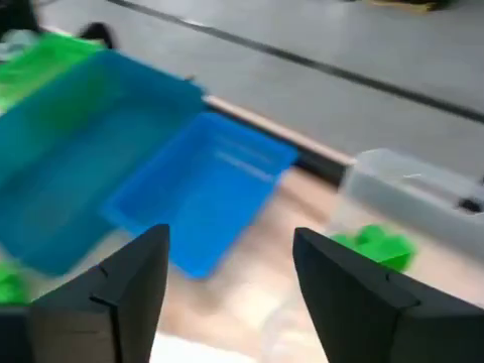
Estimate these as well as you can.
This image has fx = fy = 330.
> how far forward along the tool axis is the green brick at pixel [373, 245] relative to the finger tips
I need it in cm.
13.7 cm ahead.
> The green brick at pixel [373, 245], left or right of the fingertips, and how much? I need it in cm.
Maybe 13.0 cm right.
